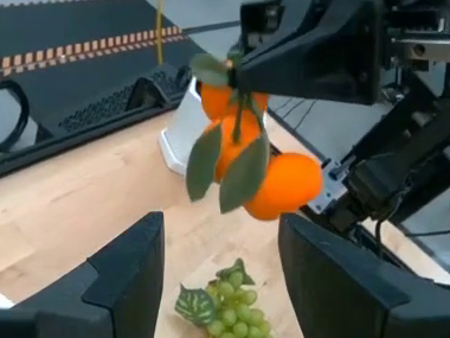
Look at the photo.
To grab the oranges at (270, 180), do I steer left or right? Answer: From what I can see, right.
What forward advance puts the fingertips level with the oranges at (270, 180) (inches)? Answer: Something like 3.4 inches.
